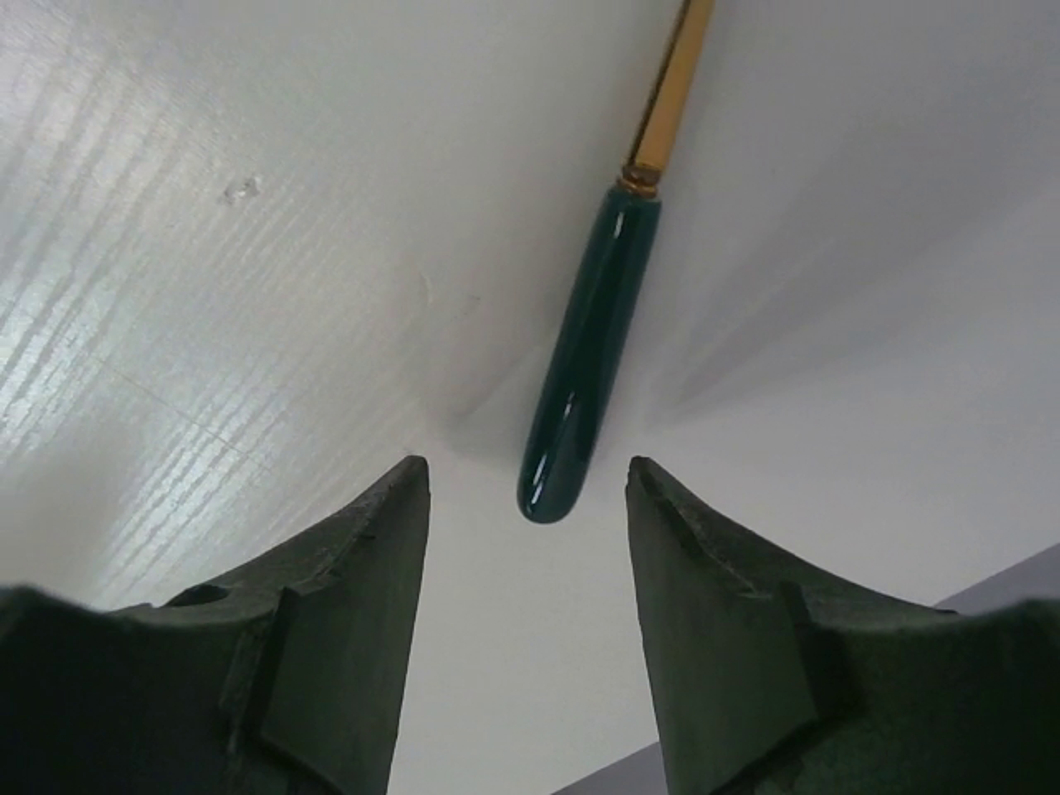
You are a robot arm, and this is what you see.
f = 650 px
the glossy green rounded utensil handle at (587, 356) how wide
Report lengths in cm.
1.4cm

